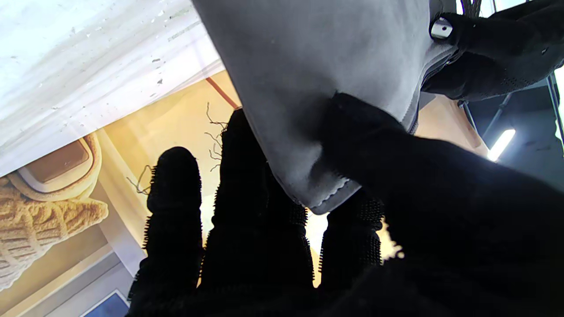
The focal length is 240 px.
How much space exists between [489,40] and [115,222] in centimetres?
54.8

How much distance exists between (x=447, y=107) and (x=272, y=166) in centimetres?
110.4

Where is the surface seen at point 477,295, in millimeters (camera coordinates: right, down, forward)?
(38, 27, 46)

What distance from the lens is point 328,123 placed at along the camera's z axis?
0.316ft

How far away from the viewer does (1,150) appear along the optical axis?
0.293 meters

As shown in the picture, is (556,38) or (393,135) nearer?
(393,135)

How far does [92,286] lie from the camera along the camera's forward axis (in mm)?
394

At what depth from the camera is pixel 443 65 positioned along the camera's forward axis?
229mm

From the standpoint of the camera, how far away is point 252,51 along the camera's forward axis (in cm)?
8.8

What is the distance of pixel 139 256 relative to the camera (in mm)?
431

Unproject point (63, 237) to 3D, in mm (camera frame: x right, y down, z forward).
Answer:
(-357, 130, 391)

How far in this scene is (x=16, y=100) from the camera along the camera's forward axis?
214 millimetres

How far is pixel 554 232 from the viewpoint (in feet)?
0.143

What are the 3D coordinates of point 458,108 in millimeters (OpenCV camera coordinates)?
(734, -205, 989)

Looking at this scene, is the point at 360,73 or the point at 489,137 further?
the point at 489,137

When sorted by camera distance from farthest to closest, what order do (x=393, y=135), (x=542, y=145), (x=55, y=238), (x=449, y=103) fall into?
(x=542, y=145) > (x=449, y=103) > (x=55, y=238) > (x=393, y=135)

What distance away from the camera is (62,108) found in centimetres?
28.2

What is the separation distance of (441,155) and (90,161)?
0.529m

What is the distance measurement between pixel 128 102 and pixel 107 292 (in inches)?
12.69

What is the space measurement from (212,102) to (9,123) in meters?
0.332

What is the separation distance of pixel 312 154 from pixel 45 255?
0.504m

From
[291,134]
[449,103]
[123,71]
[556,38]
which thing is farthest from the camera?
[449,103]
